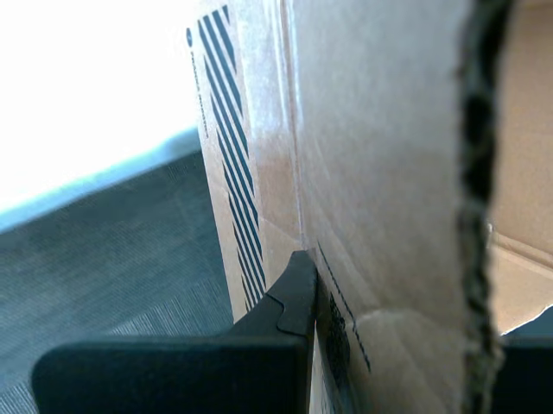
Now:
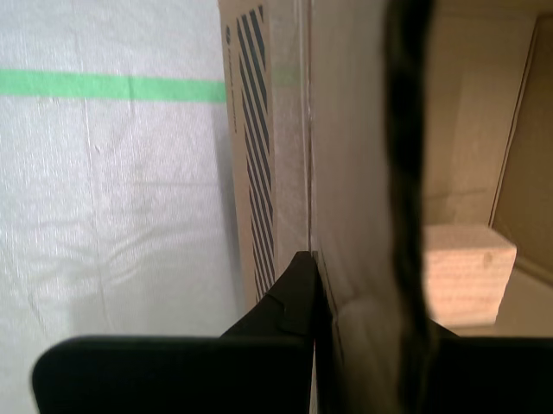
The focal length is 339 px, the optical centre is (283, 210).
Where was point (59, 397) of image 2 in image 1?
on the gripper
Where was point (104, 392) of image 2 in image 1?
on the gripper
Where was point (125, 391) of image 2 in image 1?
on the gripper
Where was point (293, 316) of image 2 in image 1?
on the gripper
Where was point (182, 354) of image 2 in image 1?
on the gripper
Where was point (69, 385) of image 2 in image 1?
on the gripper
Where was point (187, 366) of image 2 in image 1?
on the gripper
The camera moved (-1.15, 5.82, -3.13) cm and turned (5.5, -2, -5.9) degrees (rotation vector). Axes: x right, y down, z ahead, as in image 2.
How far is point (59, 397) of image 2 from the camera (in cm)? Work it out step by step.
Match in image 1: it moves with the camera, so can't triangulate
Depth ≈ 3.5 cm
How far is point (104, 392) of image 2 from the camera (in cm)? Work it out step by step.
Match in image 1: it moves with the camera, so can't triangulate
Depth ≈ 3.4 cm
